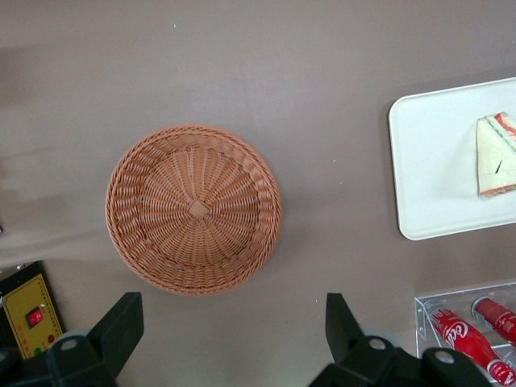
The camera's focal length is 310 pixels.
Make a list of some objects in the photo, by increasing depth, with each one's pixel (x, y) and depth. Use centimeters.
red coca-cola bottle: [460, 335], 51.8 cm
yellow black control box: [30, 321], 53.4 cm
round wicker basket: [191, 210], 56.1 cm
white rectangular tray: [434, 145], 56.4 cm
red coca-cola bottle: [486, 310], 59.9 cm
clear plastic container: [459, 301], 62.3 cm

